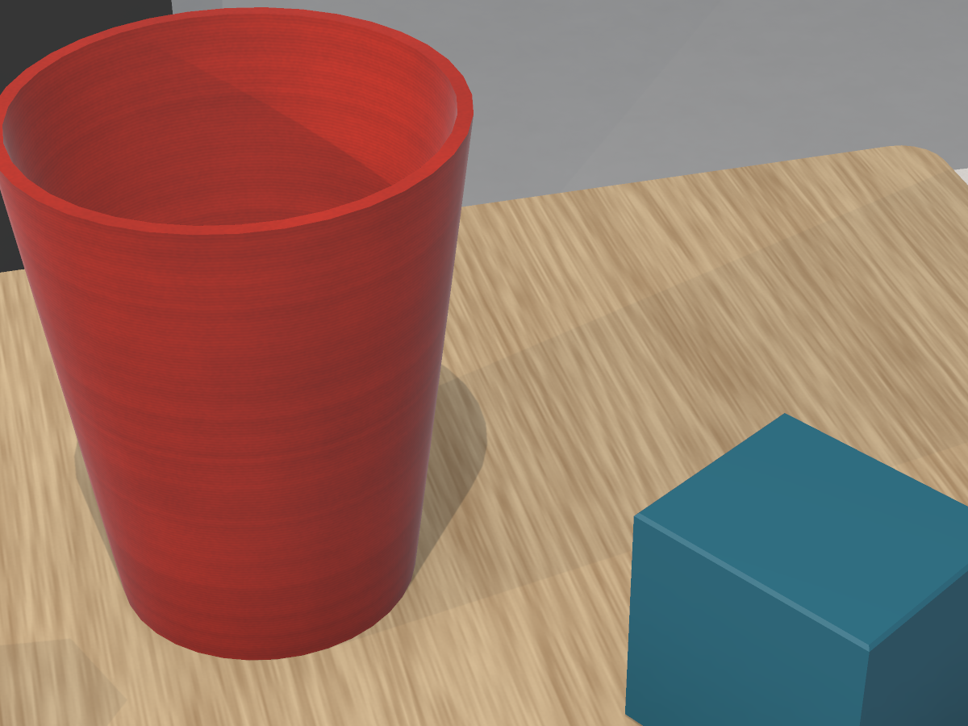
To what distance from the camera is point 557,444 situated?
1.590 feet

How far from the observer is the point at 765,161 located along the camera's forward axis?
2.318 m

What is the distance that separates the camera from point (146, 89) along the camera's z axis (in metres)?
0.424

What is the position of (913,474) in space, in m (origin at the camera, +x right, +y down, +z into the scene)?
(0.098, 0.025, 0.474)

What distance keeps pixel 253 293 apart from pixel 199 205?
8.4 cm

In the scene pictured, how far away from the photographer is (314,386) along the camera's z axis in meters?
0.379

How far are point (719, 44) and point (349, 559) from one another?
2214mm

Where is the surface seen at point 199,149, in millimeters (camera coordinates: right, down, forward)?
(-59, -45, 435)

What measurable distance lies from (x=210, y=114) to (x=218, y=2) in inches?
90.32

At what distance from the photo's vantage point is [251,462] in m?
0.388

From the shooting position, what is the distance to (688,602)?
38.1 cm

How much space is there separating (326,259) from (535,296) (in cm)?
18.1

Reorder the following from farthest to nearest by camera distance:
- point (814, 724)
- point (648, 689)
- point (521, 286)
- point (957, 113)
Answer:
1. point (957, 113)
2. point (521, 286)
3. point (648, 689)
4. point (814, 724)

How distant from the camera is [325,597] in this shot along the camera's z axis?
41.7 centimetres

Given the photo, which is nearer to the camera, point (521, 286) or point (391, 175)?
point (391, 175)

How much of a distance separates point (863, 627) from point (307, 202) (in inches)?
6.10

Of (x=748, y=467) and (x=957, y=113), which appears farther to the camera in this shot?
(x=957, y=113)

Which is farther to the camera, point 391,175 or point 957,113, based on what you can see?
point 957,113

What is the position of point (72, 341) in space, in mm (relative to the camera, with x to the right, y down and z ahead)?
(-76, -4, 383)

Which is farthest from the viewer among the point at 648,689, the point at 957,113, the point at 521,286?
the point at 957,113

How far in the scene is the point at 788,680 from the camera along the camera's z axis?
1.213 ft

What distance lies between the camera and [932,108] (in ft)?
7.941
